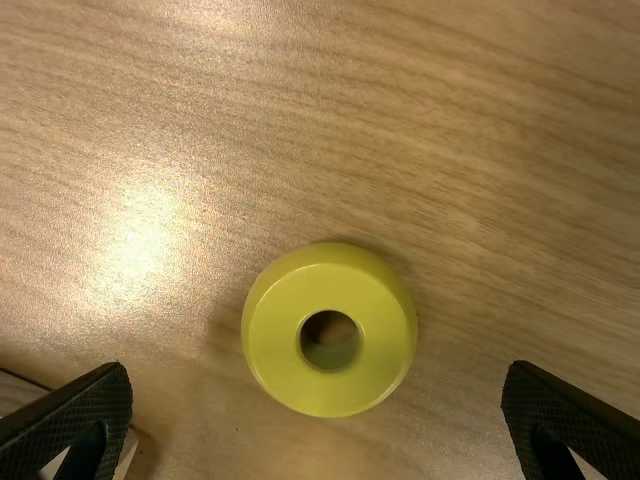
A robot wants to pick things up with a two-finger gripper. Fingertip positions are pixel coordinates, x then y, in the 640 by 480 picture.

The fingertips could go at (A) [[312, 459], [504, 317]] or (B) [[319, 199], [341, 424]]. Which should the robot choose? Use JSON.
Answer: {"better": "B", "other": "slips"}

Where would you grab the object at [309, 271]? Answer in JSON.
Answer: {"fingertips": [[210, 311], [446, 322]]}

